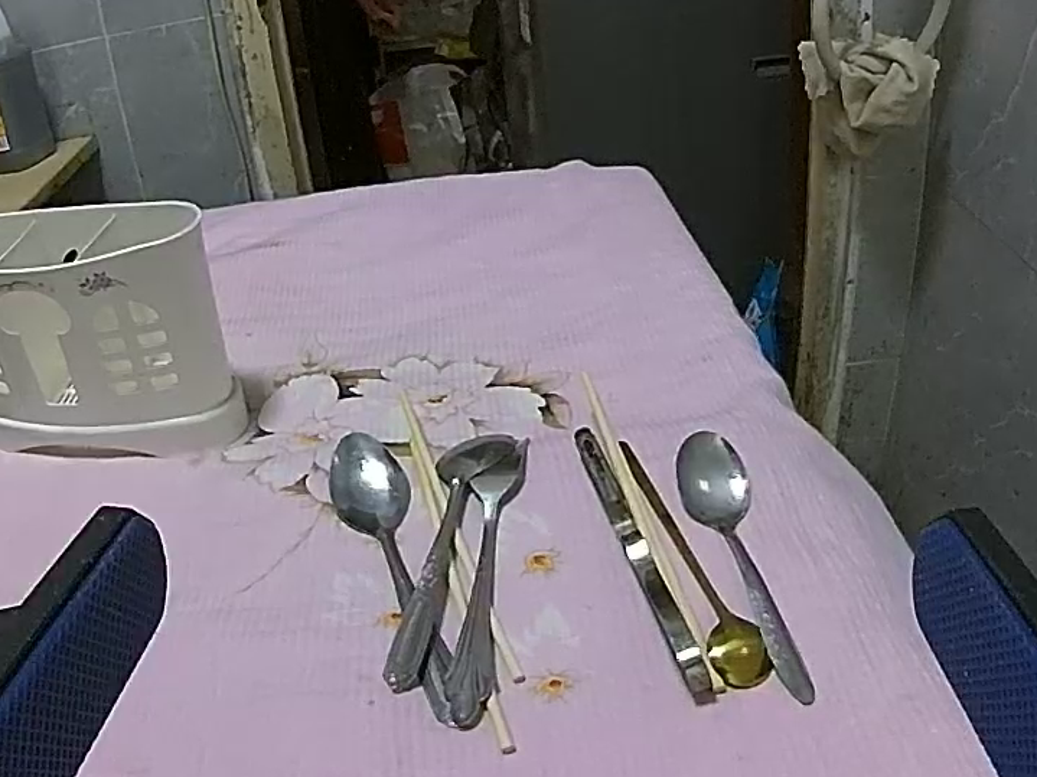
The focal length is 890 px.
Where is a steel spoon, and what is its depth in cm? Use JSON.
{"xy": [713, 485], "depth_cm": 37.9}
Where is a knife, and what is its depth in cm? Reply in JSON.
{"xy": [681, 640], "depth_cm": 31.9}
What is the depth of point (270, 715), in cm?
30.2
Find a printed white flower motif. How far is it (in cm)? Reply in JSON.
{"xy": [456, 400], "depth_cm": 48.8}
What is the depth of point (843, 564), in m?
0.350
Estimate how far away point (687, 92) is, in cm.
143.3
